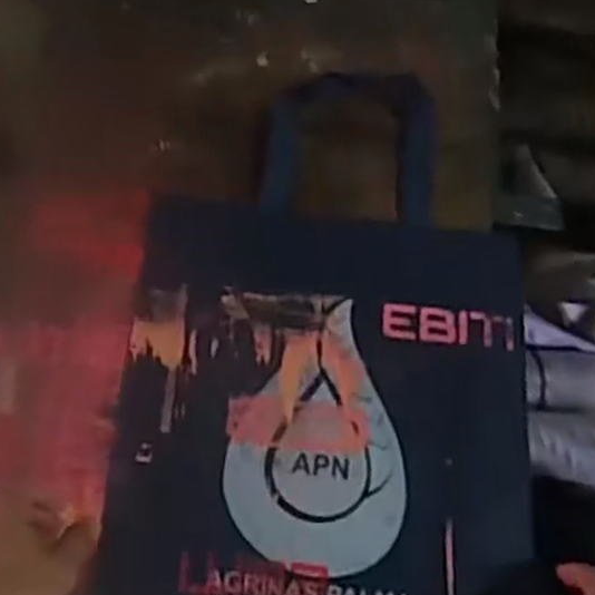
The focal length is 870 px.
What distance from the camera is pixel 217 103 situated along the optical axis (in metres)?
0.758

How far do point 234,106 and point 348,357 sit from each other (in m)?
0.247

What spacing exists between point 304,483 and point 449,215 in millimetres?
257

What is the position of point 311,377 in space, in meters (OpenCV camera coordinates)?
(0.010, 0.059, 0.664)

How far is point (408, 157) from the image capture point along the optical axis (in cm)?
74.4

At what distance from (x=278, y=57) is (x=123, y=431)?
37.4 centimetres

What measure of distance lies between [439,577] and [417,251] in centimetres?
25.5

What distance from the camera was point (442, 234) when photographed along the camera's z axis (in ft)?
2.434

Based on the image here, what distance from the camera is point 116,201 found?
693 mm

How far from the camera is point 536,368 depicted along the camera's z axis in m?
1.470

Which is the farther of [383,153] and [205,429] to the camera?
[383,153]

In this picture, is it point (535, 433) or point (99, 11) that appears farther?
point (535, 433)

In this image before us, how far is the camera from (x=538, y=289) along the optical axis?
1531 mm

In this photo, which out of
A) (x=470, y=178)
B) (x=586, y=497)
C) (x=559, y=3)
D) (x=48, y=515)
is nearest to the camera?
(x=48, y=515)

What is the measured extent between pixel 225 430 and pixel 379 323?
14.9cm

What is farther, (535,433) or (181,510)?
(535,433)

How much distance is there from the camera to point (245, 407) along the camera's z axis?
64.6 cm

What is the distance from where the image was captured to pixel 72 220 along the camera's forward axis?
0.683 meters

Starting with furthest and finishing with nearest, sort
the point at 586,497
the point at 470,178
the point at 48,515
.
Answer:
the point at 586,497 > the point at 470,178 > the point at 48,515

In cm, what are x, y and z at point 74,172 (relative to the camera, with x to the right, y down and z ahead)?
(-18.2, -10.2, 69.5)

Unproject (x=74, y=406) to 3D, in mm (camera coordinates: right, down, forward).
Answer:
(-164, 80, 633)

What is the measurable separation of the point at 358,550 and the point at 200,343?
18.5 centimetres

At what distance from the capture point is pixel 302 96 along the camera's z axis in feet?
2.392
